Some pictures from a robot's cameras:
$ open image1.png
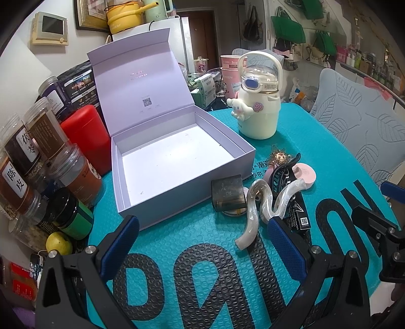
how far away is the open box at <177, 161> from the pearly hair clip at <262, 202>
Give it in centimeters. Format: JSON {"result_cm": 18.6}
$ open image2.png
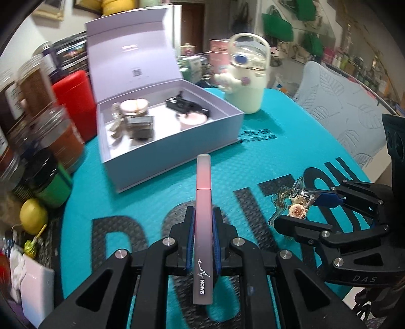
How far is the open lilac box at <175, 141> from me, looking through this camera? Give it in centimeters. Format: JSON {"result_cm": 19.5}
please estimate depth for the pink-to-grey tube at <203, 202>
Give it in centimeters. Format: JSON {"result_cm": 12.0}
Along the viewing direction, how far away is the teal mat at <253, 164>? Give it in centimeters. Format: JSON {"result_cm": 23.6}
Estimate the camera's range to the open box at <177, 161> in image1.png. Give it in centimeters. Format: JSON {"result_cm": 30.7}
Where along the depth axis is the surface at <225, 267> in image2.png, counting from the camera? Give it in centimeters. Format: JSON {"result_cm": 6.5}
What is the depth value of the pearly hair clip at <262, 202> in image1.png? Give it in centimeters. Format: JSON {"result_cm": 18.4}
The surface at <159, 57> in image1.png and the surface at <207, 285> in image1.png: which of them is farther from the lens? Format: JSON {"result": "surface at <159, 57> in image1.png"}
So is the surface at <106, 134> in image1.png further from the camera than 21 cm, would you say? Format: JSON {"result": true}
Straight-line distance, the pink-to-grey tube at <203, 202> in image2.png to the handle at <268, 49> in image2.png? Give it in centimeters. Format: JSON {"result_cm": 31.7}
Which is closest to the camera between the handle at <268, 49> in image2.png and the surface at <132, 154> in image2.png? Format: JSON {"result": "surface at <132, 154> in image2.png"}
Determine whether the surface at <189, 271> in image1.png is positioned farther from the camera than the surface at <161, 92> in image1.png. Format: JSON {"result": false}
